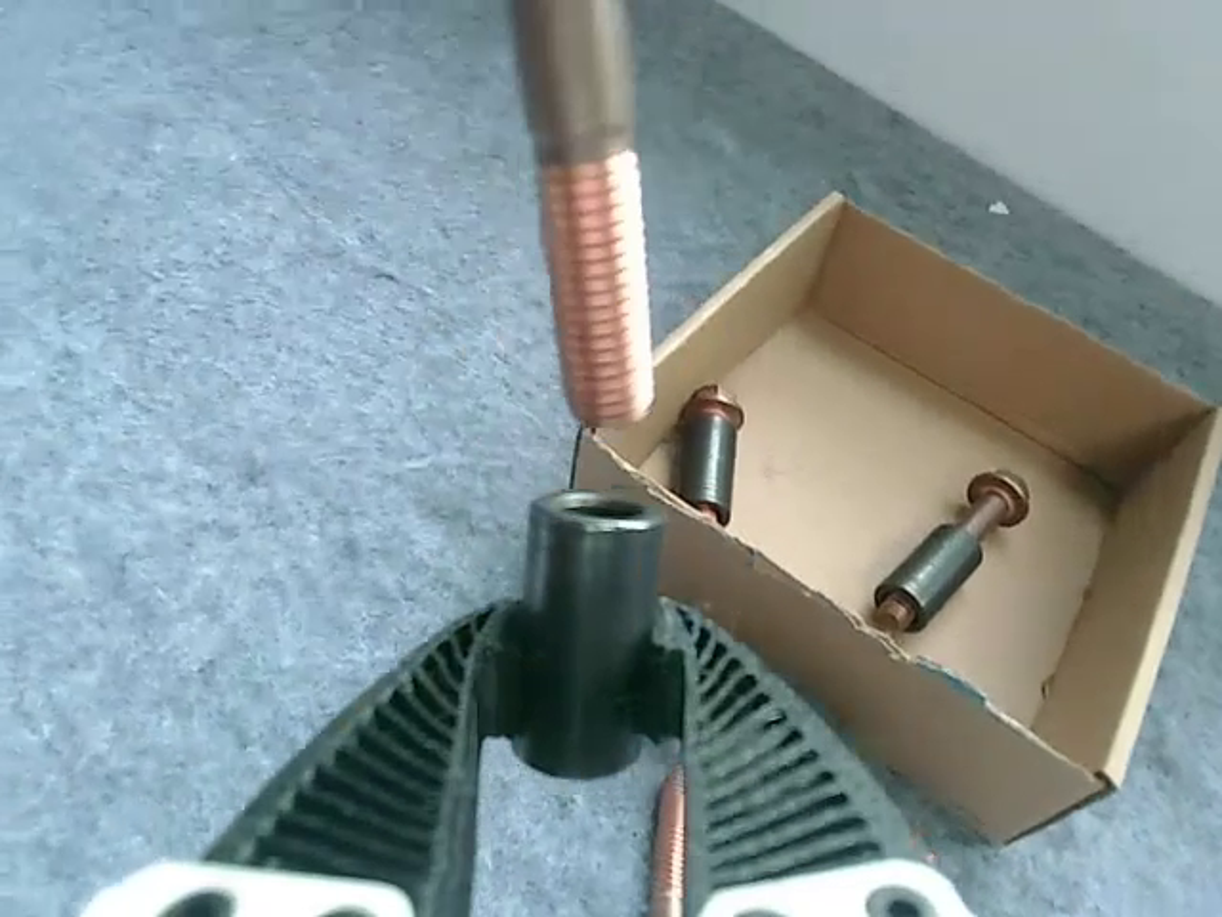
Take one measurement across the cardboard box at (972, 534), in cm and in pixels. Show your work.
Physical span ≈ 15.1 cm
Edge pixels: (676, 332), (1158, 662)
Span in pixels = √((1158 - 676)² + (662 - 332)²) = 584 px
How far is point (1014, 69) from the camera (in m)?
0.41
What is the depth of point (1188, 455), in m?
0.28
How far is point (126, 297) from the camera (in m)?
0.29
